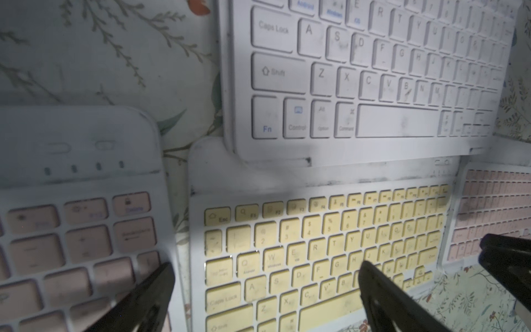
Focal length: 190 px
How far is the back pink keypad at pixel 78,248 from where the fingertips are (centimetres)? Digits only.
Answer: 8.7
